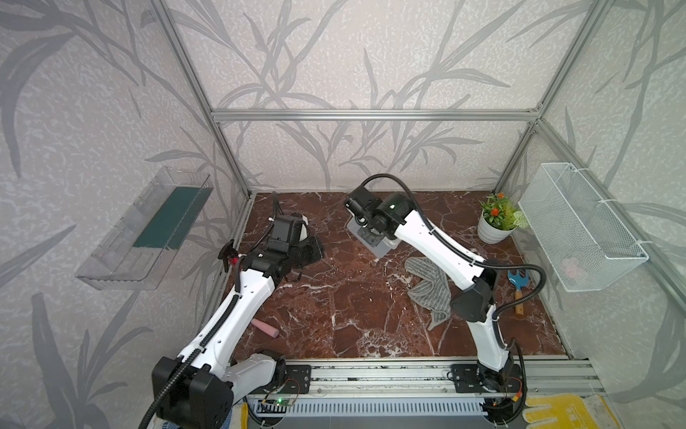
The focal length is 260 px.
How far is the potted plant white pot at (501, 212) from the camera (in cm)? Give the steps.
Actual span ≈ 15.6 cm
Opposite edges: (486, 196), (516, 228)
Apparent span = √((516 - 486)² + (228 - 196)²) = 44 px
Distance from the camera = focal length · actual span / apparent span = 260 · 15.6 / 44 = 92.2 cm
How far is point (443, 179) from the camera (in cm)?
122.8
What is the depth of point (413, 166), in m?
1.171
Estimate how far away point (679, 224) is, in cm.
56.4
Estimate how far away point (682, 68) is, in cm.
56.1
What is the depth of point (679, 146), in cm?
56.4
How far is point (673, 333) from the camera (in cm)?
57.5
